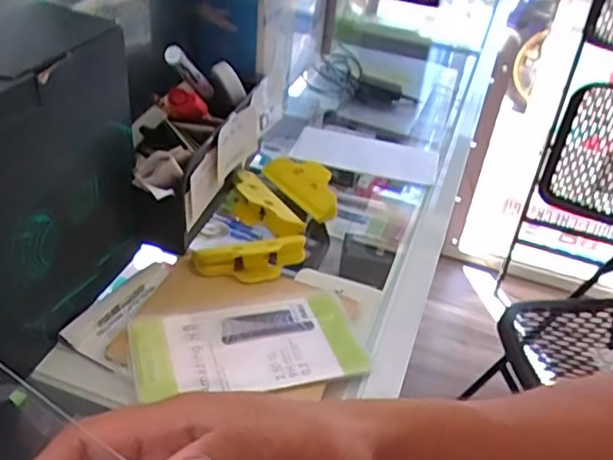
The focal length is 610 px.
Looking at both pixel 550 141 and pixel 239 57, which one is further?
pixel 550 141

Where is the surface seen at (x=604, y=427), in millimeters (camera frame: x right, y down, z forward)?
(166, 110, 339)

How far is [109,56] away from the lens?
0.402 metres

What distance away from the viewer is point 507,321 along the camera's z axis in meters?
1.476

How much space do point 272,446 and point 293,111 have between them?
78.4 cm

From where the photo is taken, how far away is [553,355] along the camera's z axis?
4.424 feet

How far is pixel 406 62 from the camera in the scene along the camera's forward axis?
101.8 centimetres

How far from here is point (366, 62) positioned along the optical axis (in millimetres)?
1124

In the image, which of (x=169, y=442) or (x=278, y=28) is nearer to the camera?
(x=169, y=442)

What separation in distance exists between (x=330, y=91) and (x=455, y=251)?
1.216 meters

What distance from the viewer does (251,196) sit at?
56.9 cm

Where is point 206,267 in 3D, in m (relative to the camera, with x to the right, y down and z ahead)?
(-0.084, 0.032, 0.512)

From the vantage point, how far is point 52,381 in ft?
1.365

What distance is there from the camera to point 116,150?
43.7 centimetres

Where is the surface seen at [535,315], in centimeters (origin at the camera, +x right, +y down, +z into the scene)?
(52.3, 19.5, 138.8)

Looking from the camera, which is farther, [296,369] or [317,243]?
[317,243]

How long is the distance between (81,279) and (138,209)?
2.92 inches

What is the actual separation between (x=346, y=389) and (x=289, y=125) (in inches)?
23.19

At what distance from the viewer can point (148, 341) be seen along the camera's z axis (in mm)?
437

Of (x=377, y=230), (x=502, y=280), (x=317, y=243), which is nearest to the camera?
(x=317, y=243)

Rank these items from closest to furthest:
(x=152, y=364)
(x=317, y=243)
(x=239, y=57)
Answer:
1. (x=152, y=364)
2. (x=239, y=57)
3. (x=317, y=243)

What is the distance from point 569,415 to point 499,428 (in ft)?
0.177

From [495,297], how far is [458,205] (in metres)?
0.406
